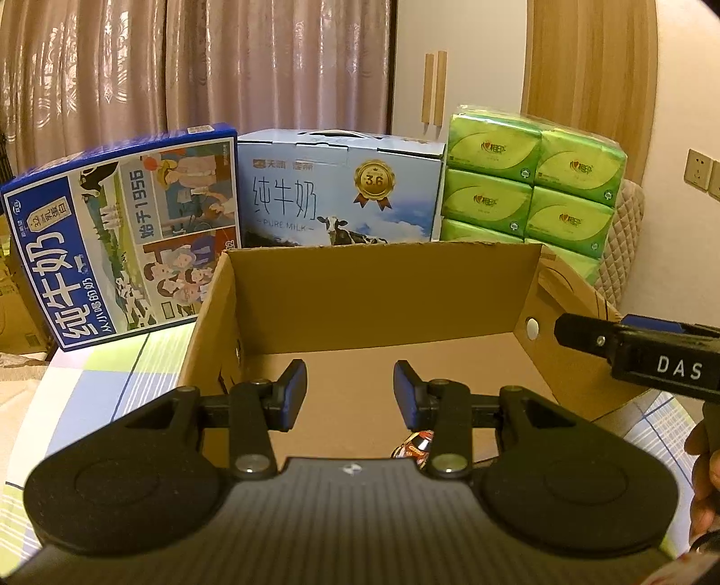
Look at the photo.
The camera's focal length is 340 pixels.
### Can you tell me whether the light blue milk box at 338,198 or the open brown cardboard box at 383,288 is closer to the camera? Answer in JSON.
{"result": "open brown cardboard box"}

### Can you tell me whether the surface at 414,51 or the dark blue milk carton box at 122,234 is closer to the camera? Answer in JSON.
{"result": "dark blue milk carton box at 122,234"}

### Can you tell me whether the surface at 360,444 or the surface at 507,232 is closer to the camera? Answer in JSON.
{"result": "surface at 360,444"}

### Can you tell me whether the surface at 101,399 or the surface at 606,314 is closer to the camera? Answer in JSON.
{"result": "surface at 606,314"}

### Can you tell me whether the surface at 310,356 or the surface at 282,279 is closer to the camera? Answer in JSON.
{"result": "surface at 282,279"}

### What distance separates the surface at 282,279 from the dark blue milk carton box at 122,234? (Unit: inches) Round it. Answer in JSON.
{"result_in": 7}

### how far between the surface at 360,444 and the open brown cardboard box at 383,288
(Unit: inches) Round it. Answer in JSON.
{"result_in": 6}

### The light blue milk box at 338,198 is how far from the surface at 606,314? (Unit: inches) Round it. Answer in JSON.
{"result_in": 12}

